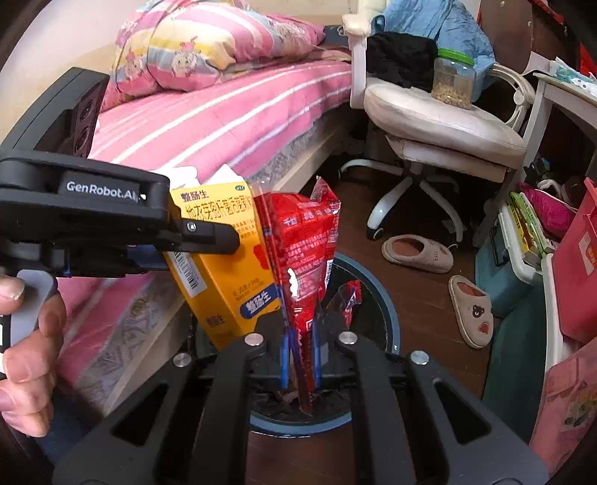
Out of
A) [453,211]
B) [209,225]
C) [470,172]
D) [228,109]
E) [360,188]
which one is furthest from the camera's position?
[360,188]

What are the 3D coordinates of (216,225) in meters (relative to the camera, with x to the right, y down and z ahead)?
(-0.049, -0.009, 0.131)

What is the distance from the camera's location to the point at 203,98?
37.2 cm

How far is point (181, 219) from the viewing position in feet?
0.354

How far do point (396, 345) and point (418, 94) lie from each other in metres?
0.635

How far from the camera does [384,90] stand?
1.488ft

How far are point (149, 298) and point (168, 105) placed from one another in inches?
15.43

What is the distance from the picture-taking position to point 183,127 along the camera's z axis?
0.321 metres

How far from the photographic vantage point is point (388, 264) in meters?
0.699

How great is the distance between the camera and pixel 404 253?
693 millimetres

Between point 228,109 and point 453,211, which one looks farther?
point 453,211

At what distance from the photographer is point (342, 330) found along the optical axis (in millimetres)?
85

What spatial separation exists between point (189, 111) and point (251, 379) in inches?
16.96

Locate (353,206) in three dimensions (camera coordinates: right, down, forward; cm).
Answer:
(21.1, -12.9, 88.2)

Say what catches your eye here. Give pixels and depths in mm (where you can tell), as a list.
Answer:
- yellow carton (227, 276): 137 mm
- red snack wrapper (302, 254)
- white office chair (428, 126): 395 mm
- jar (453, 78): 456 mm
- bed (223, 111): 376 mm

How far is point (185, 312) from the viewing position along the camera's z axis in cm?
36.8

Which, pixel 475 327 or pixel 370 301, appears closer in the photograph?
pixel 370 301

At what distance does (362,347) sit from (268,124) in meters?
0.476
